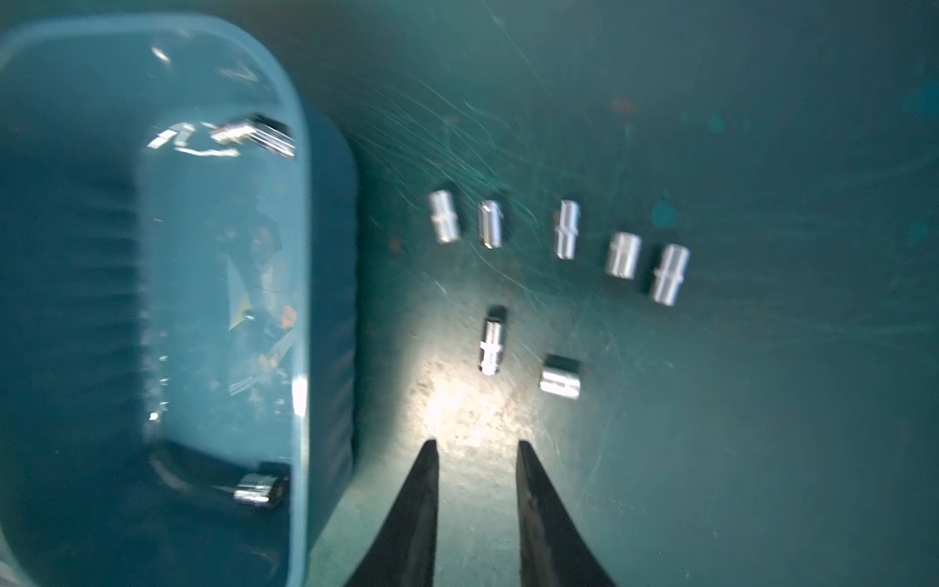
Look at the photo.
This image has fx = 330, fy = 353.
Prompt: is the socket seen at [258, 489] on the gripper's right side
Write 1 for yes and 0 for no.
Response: 0

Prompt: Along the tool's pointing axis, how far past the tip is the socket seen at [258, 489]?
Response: 61 mm.

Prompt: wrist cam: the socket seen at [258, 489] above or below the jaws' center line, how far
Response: Down by 101 mm.

